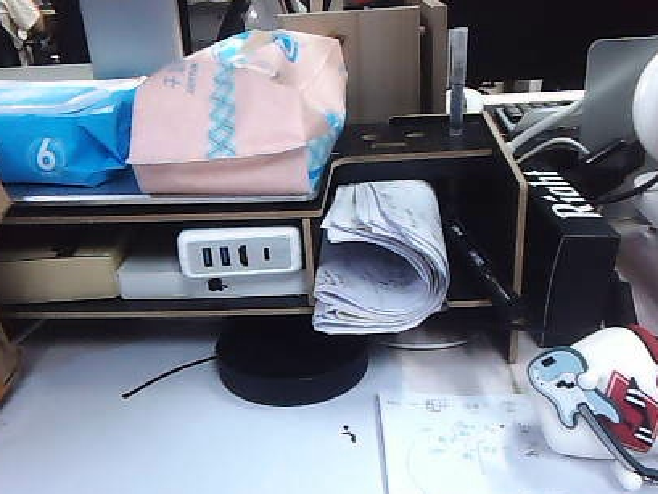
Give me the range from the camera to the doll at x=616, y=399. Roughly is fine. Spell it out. thirty-five centimetres
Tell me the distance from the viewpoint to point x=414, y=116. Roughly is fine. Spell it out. sixty-three centimetres
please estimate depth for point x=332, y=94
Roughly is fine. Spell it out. fifty-two centimetres
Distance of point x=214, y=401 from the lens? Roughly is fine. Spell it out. forty-five centimetres
